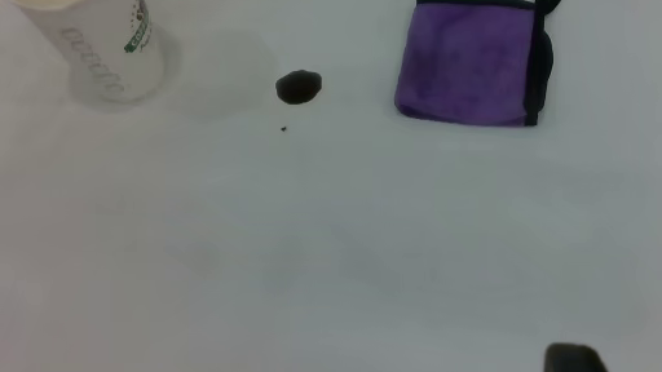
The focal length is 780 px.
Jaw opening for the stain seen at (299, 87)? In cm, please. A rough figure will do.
4
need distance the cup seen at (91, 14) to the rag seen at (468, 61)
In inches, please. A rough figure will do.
10
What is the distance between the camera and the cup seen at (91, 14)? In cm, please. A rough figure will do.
52
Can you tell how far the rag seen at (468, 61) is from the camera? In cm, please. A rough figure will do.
60
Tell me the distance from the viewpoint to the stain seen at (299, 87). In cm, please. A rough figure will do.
61
